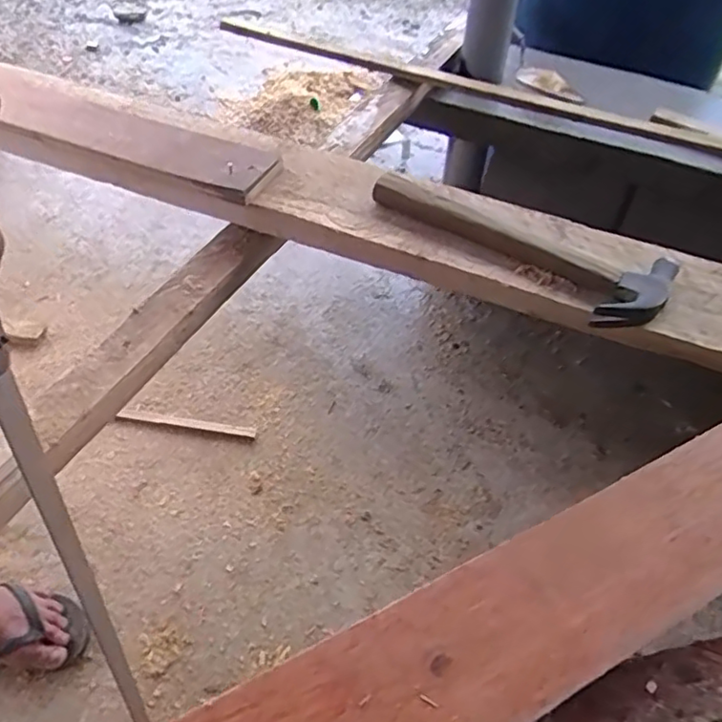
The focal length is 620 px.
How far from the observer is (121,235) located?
5.292 ft

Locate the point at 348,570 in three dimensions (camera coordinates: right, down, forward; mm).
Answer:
(-21, 340, 1012)

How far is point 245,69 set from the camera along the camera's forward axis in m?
2.484

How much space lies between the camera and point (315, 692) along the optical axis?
1.254 ft

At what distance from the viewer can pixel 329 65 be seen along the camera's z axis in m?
2.303

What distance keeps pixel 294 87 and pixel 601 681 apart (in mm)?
2197

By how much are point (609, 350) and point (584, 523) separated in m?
0.959

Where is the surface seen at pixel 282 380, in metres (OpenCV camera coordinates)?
(-0.162, 0.040, 1.287)

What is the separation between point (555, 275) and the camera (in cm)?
67.6

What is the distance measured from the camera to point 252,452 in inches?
45.66

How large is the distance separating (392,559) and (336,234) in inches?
21.88

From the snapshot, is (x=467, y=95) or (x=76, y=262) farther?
(x=76, y=262)

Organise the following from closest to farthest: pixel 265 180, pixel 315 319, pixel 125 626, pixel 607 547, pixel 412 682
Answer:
pixel 412 682
pixel 607 547
pixel 265 180
pixel 125 626
pixel 315 319

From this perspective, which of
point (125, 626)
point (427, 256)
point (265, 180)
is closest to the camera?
point (427, 256)

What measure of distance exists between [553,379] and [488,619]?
0.957 metres

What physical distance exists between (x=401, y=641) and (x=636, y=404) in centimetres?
98.7

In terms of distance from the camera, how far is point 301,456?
1.151 meters

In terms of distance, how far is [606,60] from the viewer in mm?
1219

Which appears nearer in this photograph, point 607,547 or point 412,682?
point 412,682

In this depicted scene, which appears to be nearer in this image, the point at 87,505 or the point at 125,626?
the point at 125,626

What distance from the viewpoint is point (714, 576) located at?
1.429 feet

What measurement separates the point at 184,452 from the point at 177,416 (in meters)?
0.082

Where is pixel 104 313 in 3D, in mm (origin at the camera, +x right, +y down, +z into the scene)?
(-570, -105, 1389)
